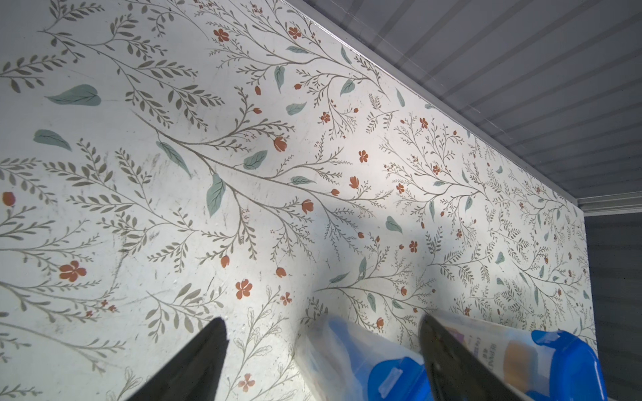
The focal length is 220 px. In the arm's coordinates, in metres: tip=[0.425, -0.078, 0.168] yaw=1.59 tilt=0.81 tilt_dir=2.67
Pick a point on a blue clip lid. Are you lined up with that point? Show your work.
Blue clip lid: pixel (576, 380)
Spot straight below the gripper: (254, 285)
Gap right in the picture: about 0.252 m
Gap up in the picture: about -0.074 m
Picture right, in the arm's axes = (cos(yaw), sin(yaw)) = (cos(1.59), sin(1.59)) = (-0.019, 1.000)
Picture up, in the arm's axes = (-sin(yaw), cos(yaw)) = (-1.000, -0.019)
Move = gap right * picture right + gap up * picture up = 0.252 * (-0.019, 1.000) + (-0.074) * (-1.000, -0.019) = (0.069, 0.253) m
Goal = tip + move = (0.425, -0.078) + (0.069, 0.253) = (0.494, 0.175) m
Distance to move = sqrt(0.069^2 + 0.253^2) = 0.262 m
Lined up (within 0.02 m)? 0.262 >= 0.02, so no
